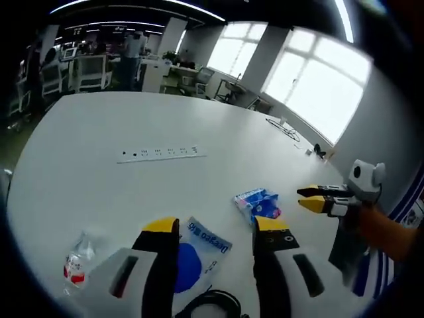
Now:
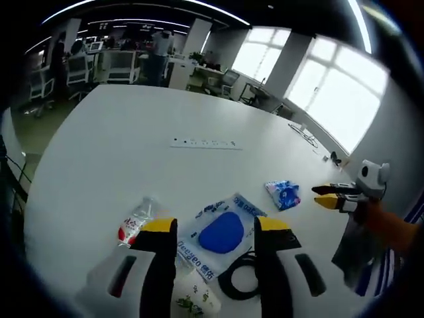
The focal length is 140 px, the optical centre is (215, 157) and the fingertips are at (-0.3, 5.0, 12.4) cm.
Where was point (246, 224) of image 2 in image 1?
[205, 256]
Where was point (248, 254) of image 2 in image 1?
[209, 292]
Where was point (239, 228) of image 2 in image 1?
[196, 262]
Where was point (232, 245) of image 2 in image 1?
[188, 283]
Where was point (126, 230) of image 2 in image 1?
[67, 268]
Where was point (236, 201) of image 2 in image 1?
[191, 228]
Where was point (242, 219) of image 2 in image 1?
[199, 251]
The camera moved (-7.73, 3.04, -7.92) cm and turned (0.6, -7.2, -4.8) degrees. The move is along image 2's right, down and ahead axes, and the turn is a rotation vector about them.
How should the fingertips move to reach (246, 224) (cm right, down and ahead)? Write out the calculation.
Same point in image 1: (205, 256)
Lens distortion: too large to triangulate
Depth by eye ≈ 28.6 cm
Right of the camera ≈ 7.0 cm
Down from the camera ≈ 15.1 cm
From the fingertips = (right, down, depth) - fingertips = (7.0, 15.1, 28.6) - (-0.3, 5.0, 12.4) = (7.3, 10.1, 16.2) cm
Would the fingertips close on that exact spot? no
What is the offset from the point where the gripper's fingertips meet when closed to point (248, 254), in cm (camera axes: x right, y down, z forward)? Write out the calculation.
Same point in image 1: (209, 292)
Lens distortion: too large to triangulate
Depth by eye ≈ 23.0 cm
Right of the camera ≈ 6.6 cm
Down from the camera ≈ 19.9 cm
From the fingertips = (right, down, depth) - fingertips = (6.6, 19.9, 23.0) - (-0.3, 5.0, 12.4) = (6.9, 14.9, 10.6) cm
Would the fingertips close on that exact spot? no
